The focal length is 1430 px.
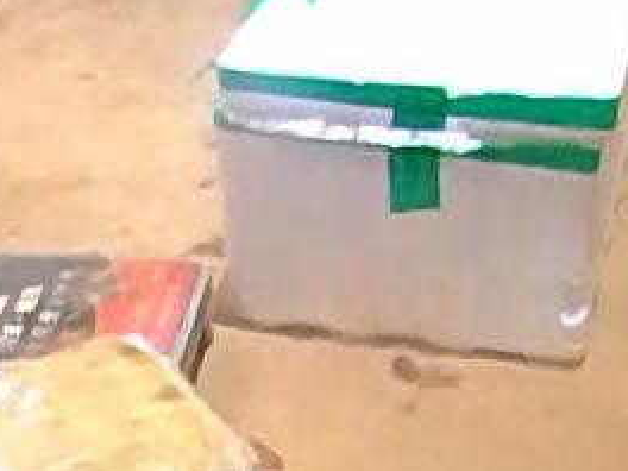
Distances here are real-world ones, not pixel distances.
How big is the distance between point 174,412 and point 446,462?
493 mm

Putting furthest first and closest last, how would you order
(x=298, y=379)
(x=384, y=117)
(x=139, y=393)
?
(x=298, y=379)
(x=384, y=117)
(x=139, y=393)

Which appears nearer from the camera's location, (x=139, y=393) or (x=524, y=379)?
(x=139, y=393)

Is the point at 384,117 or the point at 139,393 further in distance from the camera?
the point at 384,117

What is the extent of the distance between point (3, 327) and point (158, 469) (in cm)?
55.9

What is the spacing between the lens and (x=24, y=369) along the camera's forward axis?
1.281m

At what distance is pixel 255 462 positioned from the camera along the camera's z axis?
114.5cm

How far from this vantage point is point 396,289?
63.18 inches

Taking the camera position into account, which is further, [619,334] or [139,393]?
[619,334]

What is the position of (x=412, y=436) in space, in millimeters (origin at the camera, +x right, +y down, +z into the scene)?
(112, 229, 1616)

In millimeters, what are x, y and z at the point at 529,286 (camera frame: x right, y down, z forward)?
(237, 56, 1567)

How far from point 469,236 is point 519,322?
125 mm

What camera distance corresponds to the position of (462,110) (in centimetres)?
147.0

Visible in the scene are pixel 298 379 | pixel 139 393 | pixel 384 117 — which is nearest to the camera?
pixel 139 393

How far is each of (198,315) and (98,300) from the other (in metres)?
0.122

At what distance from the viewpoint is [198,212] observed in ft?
6.415

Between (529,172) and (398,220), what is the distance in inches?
6.30

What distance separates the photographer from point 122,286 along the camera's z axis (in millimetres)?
1562

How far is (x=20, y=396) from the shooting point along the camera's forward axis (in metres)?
1.247

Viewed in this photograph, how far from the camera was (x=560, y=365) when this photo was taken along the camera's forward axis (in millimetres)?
1616

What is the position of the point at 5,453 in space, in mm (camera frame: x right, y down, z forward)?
(-259, 183, 1199)

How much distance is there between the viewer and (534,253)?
1540 mm

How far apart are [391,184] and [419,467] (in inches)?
12.85
